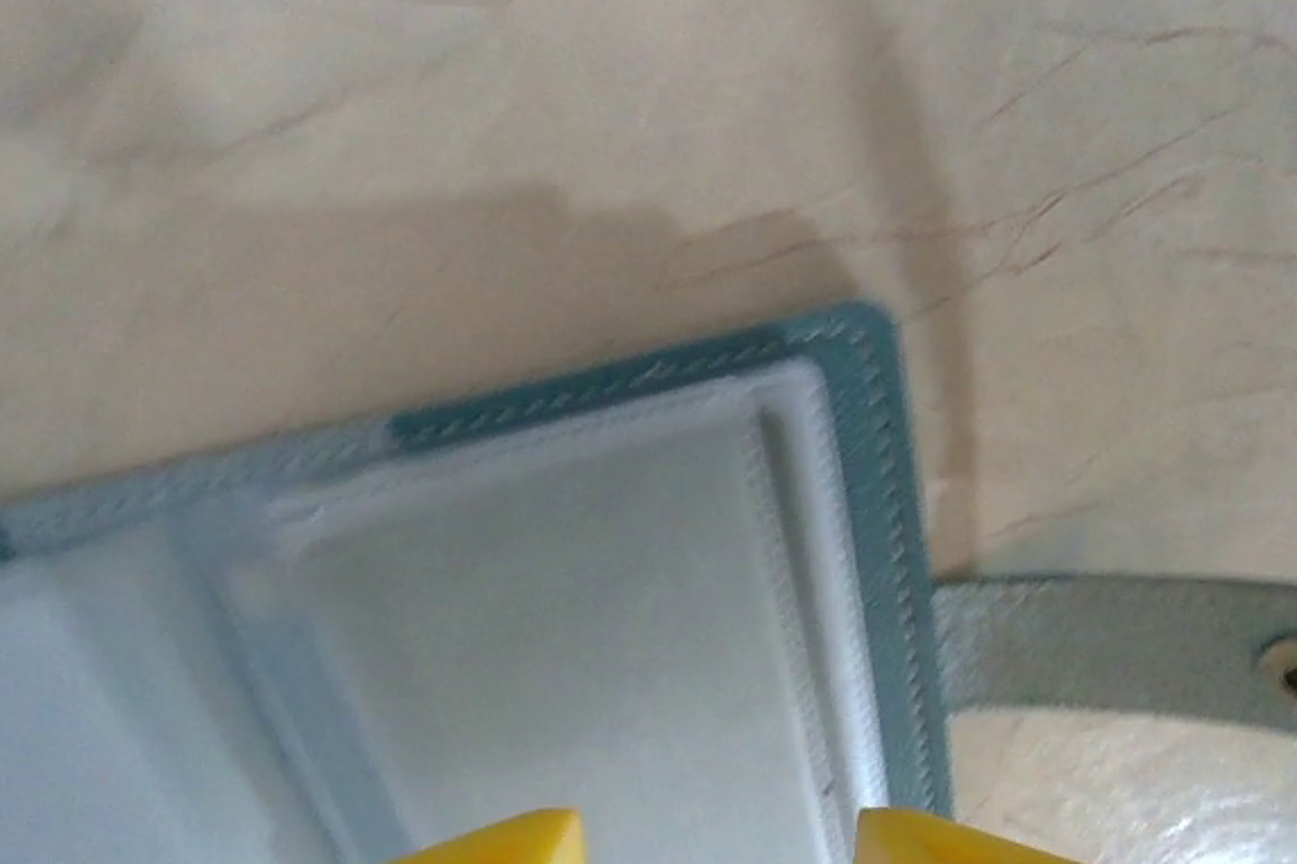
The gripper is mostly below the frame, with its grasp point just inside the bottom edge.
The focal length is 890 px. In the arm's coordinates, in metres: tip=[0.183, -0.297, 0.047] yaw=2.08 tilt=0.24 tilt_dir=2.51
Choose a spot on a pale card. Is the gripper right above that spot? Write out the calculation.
Pale card: at (568, 674)
Spot straight below the gripper: (680, 735)
Error right in the picture ≈ -0.013 m
Error up in the picture ≈ 0.011 m
Picture right, in the arm's axes = (cos(yaw), sin(yaw)) = (cos(2.08), sin(2.08)) = (-0.487, 0.873)
Picture up, in the arm's axes = (-sin(yaw), cos(yaw)) = (-0.873, -0.487)
Move = error right × picture right + error up × picture up = -0.013 × (-0.487, 0.873) + 0.011 × (-0.873, -0.487) = (-0.003, -0.017) m
Goal = tip + move = (0.183, -0.297) + (-0.003, -0.017) = (0.180, -0.314) m
Distance to move = √((-0.003)² + (-0.017)²) = 0.017 m
Lined up (within 0.02 m)? 0.017 < 0.02, so yes
